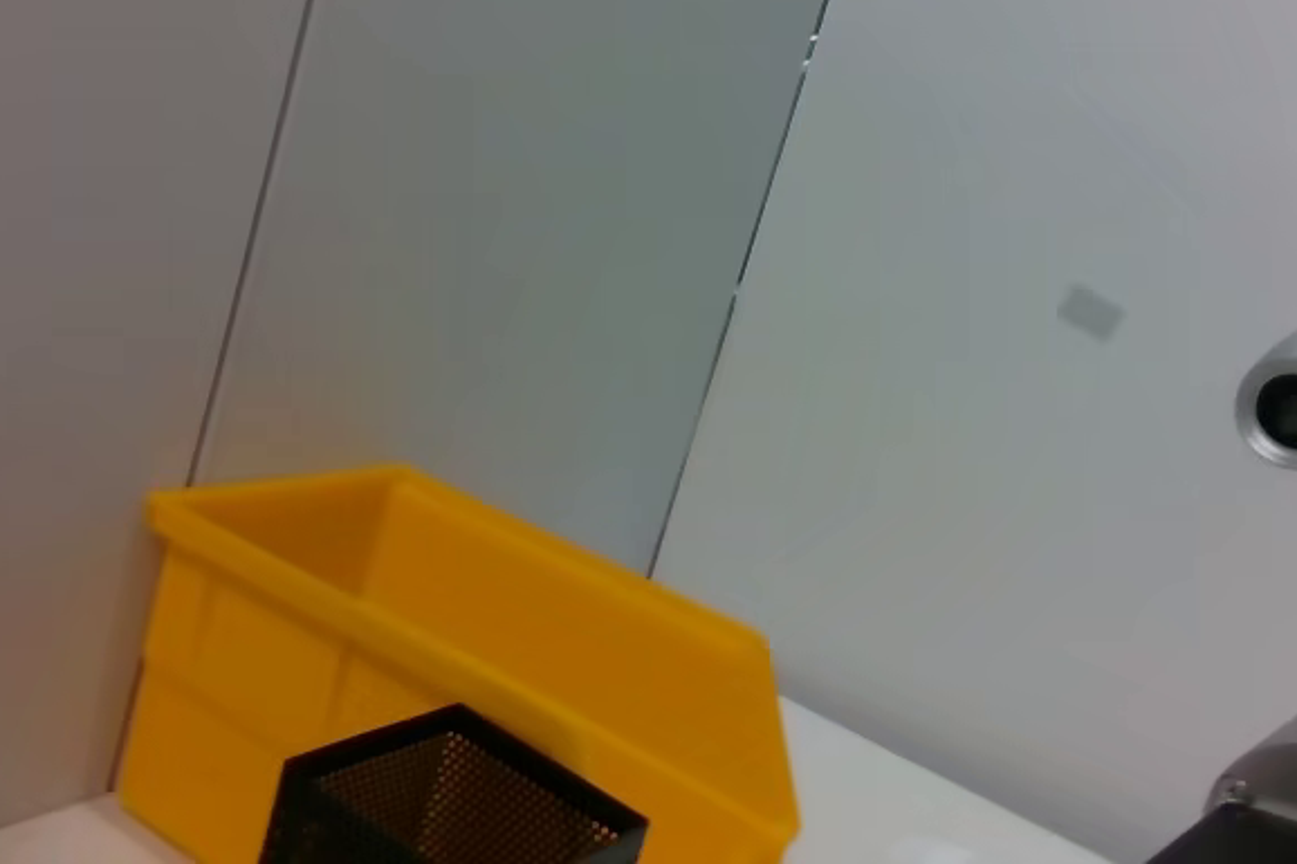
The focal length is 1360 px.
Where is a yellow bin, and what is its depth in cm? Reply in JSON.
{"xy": [335, 607], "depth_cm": 43.6}
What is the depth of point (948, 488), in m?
0.78
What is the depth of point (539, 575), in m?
0.55
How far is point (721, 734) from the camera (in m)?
0.51
